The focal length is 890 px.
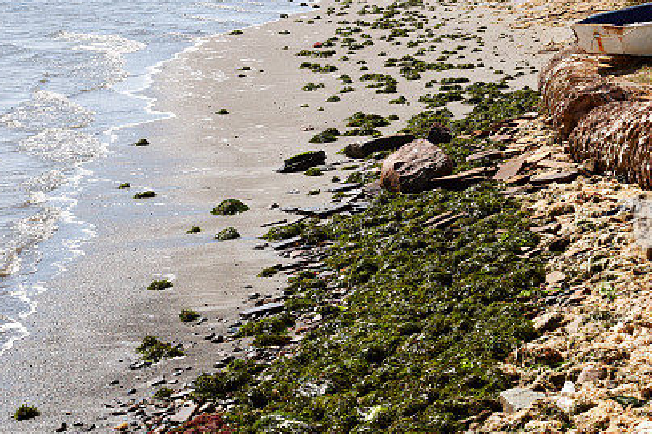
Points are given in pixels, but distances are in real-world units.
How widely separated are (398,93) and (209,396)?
51.8 ft

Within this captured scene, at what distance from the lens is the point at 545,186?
1492 cm

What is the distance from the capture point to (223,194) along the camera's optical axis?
19407 millimetres

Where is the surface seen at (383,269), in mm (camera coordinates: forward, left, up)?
(13945, -902, -826)

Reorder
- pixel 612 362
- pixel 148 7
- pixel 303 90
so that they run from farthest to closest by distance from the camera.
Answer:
pixel 148 7
pixel 303 90
pixel 612 362

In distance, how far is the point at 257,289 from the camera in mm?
14656

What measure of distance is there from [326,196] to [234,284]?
4.07 metres

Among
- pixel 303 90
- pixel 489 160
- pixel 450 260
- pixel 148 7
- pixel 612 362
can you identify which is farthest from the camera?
pixel 148 7

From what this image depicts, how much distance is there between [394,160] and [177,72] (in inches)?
733

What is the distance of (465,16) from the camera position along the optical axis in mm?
38928

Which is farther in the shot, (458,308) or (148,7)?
(148,7)

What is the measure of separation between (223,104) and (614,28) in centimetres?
1300

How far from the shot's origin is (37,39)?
4685cm

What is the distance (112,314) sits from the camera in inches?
567

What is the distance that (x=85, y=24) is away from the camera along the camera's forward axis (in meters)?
52.0

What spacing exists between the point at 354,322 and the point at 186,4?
5092 cm

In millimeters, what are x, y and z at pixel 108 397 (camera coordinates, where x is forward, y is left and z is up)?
(11995, 2906, -2416)

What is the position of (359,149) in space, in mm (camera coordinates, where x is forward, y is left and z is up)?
(20593, -776, 1549)

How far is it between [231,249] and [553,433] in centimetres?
932

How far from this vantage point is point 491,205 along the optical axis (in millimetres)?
14830

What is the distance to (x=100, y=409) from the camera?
11.7m

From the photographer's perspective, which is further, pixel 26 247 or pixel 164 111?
pixel 164 111

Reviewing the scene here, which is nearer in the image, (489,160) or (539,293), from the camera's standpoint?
(539,293)
